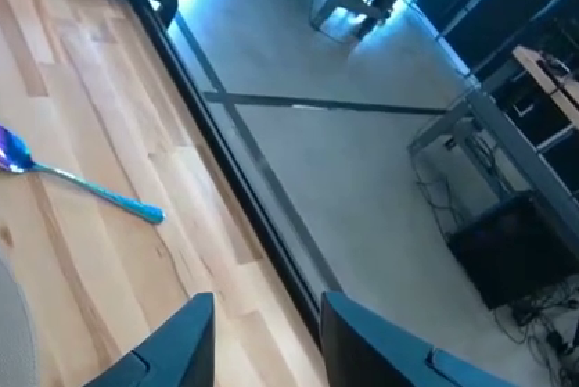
From the camera's perspective, should a hand pushing the blue handle at pixel (146, 210) sideways away from the gripper start on its right or left side? -> right
Pulling the blue handle at pixel (146, 210) toward the side edge of the photo it's closest to: left or right? -> left
Because of the spoon at pixel (4, 147), which side of the frame is the safe lane, left or right? -> right
Suppose the photo fades out column by column, beginning on the left. Is the spoon at pixel (4, 147) gone before the middle of the picture? -> yes
